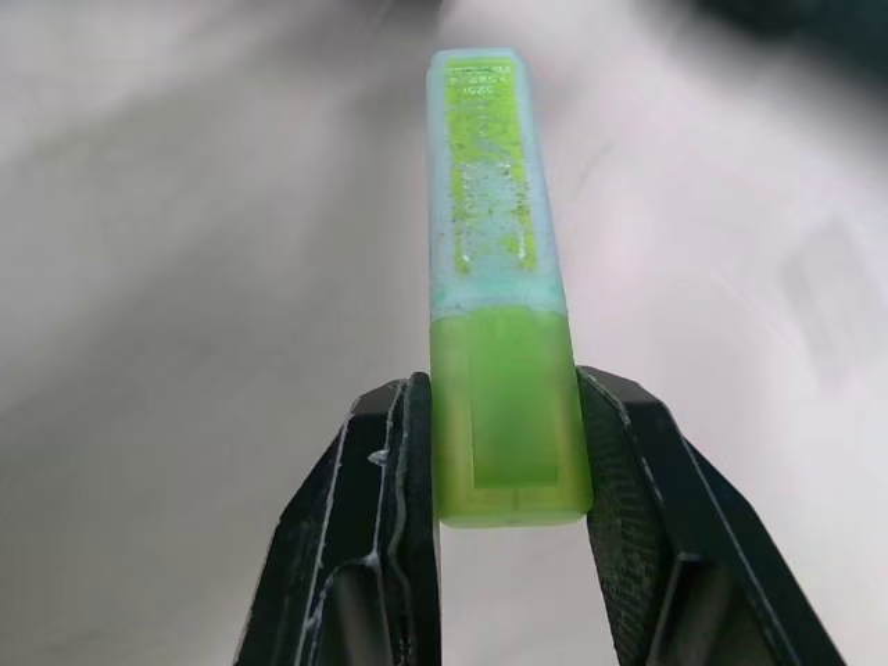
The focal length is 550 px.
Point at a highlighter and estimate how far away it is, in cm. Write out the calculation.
Pixel: (497, 293)
Edge pixels: (430, 289), (562, 285)
Size in the image = √((562 - 430)² + (289 - 285)²) = 132 px
True size ≈ 2.3 cm
Distance from the camera = focal length · true size / size in the image = 550 · 2.3 / 132 = 9.6 cm
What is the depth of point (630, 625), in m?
0.067
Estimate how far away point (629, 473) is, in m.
0.068
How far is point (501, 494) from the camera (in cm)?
7.9
